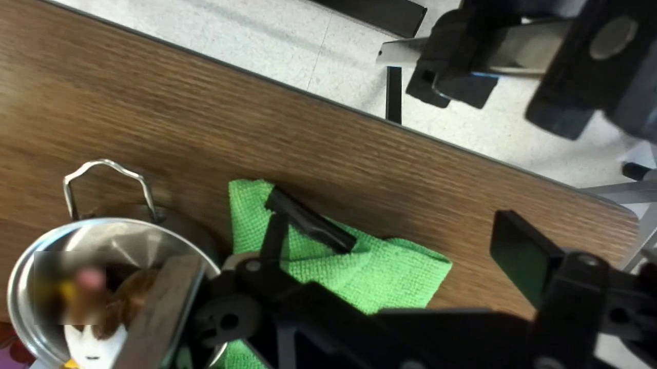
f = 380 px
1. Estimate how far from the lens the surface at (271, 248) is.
12 cm.
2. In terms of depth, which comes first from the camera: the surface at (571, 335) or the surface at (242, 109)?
The surface at (571, 335).
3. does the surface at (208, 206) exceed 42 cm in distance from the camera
No.
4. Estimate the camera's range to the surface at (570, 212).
21 cm.
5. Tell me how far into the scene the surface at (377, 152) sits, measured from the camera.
19 cm.
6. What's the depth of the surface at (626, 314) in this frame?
11 cm.
